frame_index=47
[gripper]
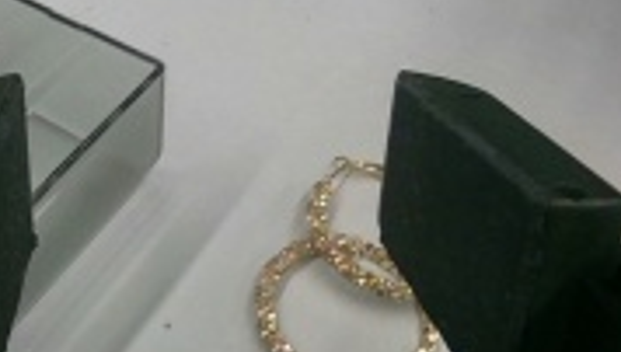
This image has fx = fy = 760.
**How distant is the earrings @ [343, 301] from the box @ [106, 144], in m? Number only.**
0.07

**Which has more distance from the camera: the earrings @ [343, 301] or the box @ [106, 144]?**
earrings

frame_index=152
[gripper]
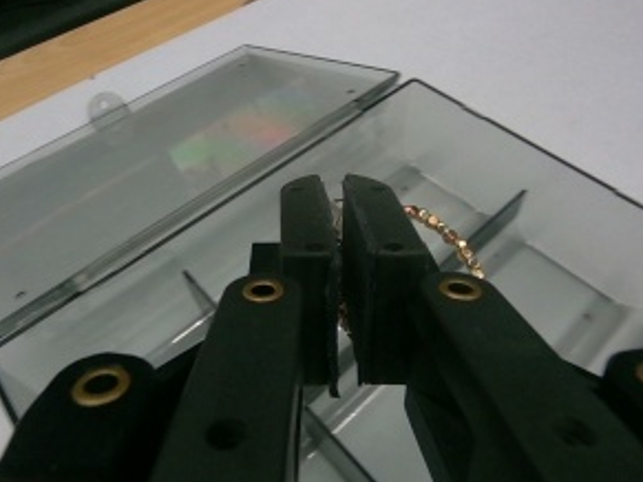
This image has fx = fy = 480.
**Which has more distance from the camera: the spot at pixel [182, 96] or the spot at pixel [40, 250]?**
spot at pixel [182, 96]

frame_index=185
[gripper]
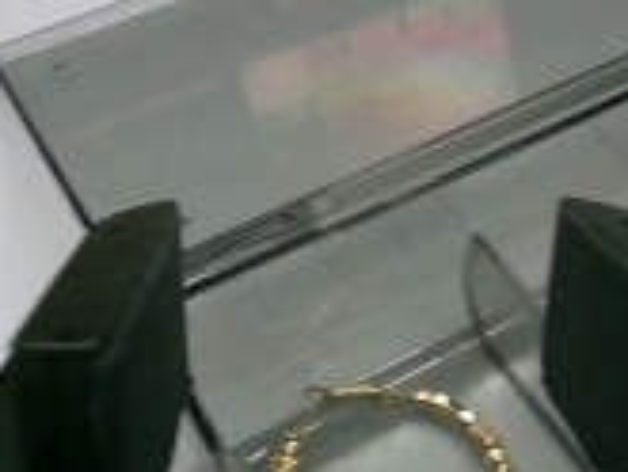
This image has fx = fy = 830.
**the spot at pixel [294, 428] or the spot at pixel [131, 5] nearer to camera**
spot at pixel [294, 428]

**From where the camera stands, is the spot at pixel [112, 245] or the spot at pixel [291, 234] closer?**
spot at pixel [112, 245]

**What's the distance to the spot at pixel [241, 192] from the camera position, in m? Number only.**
0.19

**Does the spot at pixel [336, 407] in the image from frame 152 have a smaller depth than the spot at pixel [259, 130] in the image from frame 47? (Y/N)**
Y

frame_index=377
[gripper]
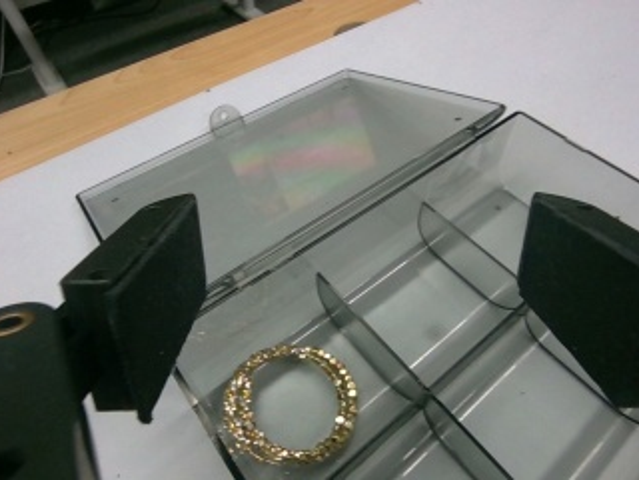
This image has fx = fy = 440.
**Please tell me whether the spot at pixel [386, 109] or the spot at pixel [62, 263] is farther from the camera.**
spot at pixel [386, 109]

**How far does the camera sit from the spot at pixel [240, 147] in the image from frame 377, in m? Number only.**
0.25

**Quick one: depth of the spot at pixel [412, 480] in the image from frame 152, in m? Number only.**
0.15

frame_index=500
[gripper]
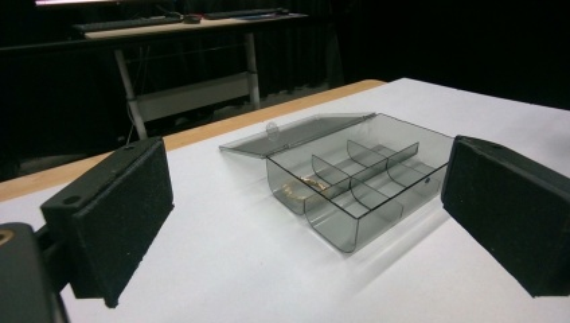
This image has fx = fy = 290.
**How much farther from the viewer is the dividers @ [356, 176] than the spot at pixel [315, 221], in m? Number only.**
0.04

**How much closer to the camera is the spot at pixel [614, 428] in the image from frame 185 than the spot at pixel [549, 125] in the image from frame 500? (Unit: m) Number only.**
0.34

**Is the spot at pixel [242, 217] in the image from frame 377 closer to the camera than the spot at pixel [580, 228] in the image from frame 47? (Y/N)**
N

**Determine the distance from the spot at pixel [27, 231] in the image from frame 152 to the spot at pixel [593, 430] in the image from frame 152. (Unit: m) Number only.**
0.23

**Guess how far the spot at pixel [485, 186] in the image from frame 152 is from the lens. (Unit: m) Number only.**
0.20

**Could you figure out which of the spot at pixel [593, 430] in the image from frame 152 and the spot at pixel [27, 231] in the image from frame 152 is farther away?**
spot at pixel [27, 231] in the image from frame 152

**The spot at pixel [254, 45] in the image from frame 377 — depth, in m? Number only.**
0.36

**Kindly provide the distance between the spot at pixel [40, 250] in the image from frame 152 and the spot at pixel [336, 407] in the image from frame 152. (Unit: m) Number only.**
0.14

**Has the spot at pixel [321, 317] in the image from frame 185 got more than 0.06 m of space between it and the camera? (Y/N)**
Y

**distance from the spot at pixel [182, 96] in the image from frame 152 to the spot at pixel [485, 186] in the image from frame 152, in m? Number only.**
0.17

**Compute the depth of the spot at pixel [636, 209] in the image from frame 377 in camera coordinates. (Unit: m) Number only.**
0.17

